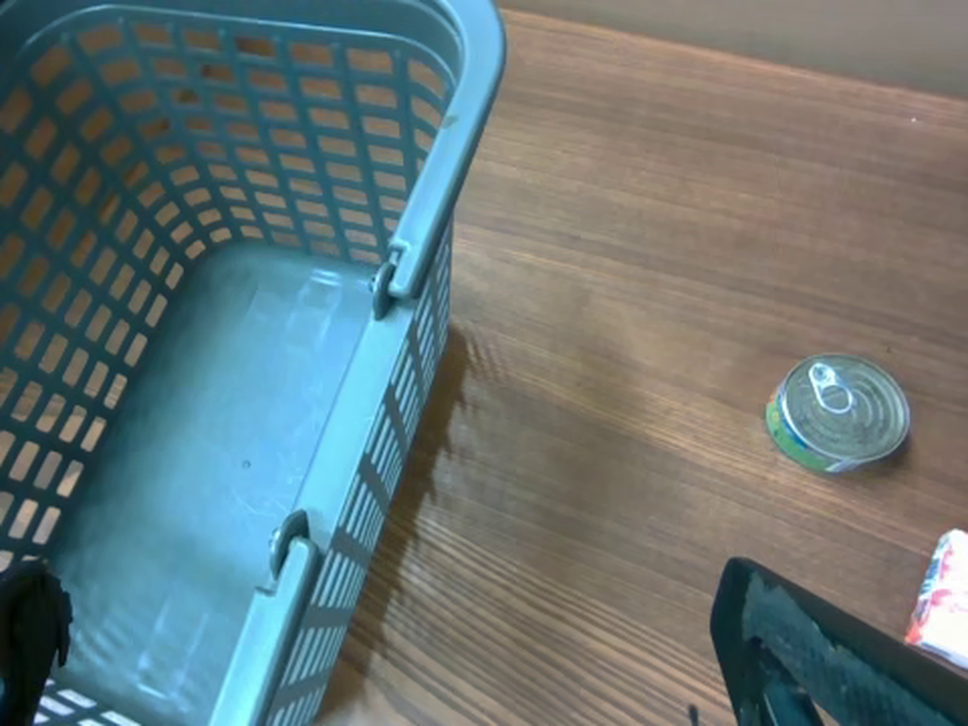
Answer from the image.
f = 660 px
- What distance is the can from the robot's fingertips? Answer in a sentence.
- The distance from the fingertips to the can is 0.449 meters.
